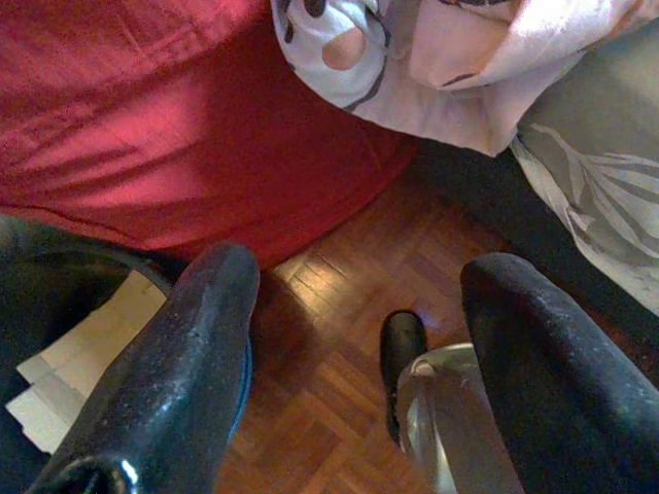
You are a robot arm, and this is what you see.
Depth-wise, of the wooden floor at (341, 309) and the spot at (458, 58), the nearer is the spot at (458, 58).
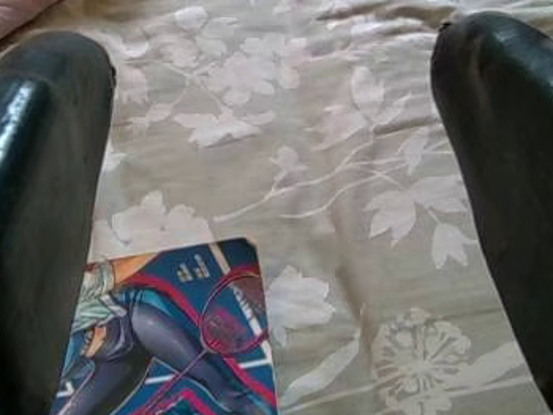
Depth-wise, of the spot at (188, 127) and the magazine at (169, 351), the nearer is the magazine at (169, 351).
